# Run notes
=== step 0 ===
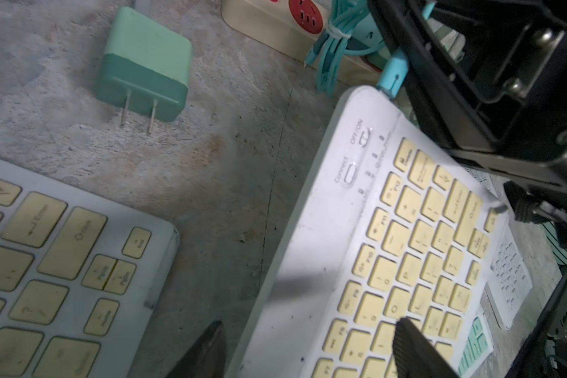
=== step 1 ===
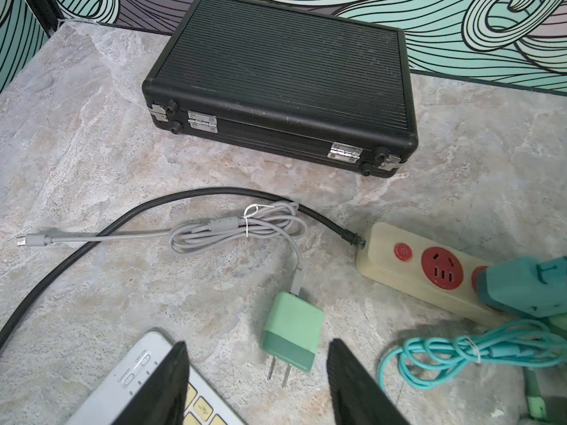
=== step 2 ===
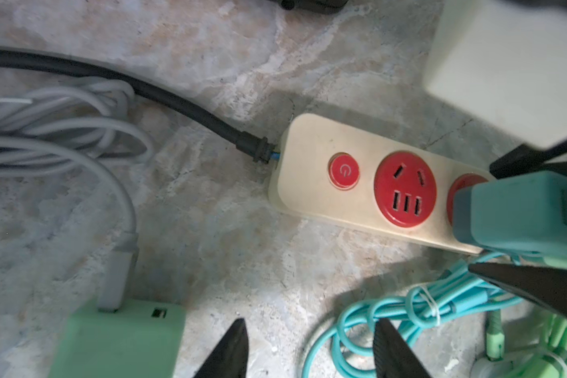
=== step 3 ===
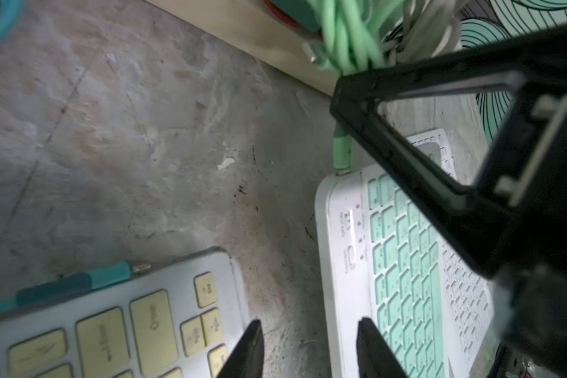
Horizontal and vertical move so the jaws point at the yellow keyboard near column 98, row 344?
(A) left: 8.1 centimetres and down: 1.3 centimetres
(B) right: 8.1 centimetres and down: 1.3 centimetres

A

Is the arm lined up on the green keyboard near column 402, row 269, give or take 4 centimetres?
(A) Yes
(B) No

B

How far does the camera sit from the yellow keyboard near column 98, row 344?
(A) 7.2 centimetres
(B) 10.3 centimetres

B

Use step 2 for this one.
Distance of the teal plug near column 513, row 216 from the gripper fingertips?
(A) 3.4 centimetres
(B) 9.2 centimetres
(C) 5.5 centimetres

B

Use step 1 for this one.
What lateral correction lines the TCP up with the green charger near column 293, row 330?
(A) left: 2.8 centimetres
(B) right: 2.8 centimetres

B

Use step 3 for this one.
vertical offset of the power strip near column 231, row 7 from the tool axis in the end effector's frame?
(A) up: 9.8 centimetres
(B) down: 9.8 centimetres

A

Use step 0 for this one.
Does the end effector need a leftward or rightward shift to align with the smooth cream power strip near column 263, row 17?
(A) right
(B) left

B

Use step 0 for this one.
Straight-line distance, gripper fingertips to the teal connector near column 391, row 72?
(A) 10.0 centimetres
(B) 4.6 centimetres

A

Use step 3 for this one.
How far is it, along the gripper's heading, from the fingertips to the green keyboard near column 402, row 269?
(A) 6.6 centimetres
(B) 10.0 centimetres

A

